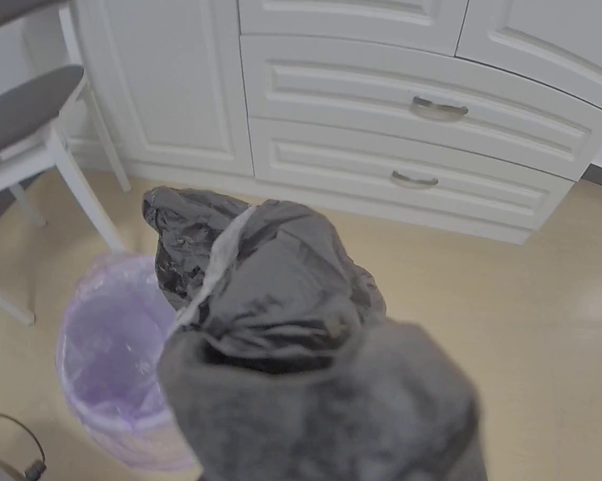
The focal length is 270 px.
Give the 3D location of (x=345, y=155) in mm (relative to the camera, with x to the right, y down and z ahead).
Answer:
(101, -194, 603)

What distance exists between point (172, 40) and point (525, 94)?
720 mm

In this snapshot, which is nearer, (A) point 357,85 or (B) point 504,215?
(A) point 357,85

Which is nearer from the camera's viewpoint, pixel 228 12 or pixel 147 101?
pixel 228 12

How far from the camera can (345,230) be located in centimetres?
71.9

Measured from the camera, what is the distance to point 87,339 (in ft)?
0.990

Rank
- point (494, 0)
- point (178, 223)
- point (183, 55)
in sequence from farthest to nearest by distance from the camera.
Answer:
point (183, 55) → point (494, 0) → point (178, 223)

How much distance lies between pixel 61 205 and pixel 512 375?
1.386m

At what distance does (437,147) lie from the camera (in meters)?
0.524

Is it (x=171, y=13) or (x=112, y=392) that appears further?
(x=171, y=13)

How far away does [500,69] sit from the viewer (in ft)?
1.208

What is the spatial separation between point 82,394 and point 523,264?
0.976m

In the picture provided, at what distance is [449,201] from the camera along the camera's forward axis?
626 mm

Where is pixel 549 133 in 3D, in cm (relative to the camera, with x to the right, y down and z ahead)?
(51.4, -21.2, 41.6)

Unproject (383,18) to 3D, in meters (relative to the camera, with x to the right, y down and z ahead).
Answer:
(0.139, -0.371, 0.364)

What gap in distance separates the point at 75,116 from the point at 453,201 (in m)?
1.160

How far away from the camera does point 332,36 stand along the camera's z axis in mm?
409

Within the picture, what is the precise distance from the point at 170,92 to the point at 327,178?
0.442 m

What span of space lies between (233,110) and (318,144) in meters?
0.211

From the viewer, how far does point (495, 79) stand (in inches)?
15.02

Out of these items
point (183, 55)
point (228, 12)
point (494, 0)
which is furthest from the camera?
point (183, 55)

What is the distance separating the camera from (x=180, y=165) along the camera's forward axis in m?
0.757

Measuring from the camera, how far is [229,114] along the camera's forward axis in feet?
1.922
